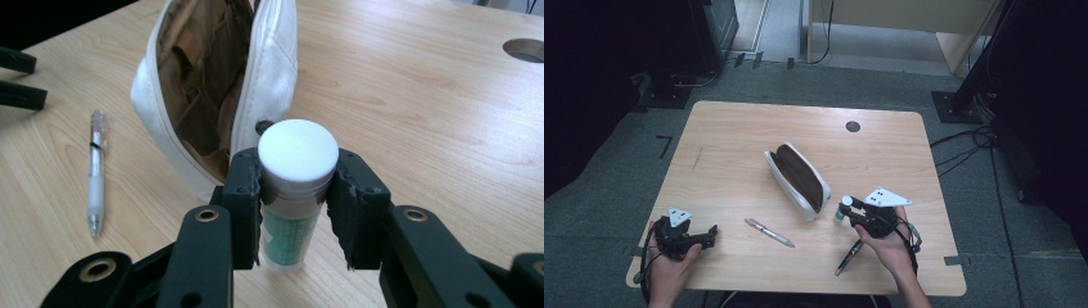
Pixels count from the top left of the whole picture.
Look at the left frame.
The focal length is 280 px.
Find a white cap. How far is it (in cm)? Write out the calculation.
Position in the image: (296, 186)
Edge pixels: (259, 158), (338, 158)
Apparent span = 338 − 259 = 79 px
Actual span ≈ 2.4 cm
Depth = focal length × actual span ÷ apparent span = 280 × 2.4 ÷ 79 = 8.5 cm
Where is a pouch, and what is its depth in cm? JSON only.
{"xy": [212, 96], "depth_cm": 24.3}
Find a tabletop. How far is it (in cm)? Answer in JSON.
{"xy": [435, 109], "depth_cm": 25.0}
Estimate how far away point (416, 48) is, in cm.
31.5
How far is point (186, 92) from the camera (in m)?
0.19
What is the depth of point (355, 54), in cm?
31.8
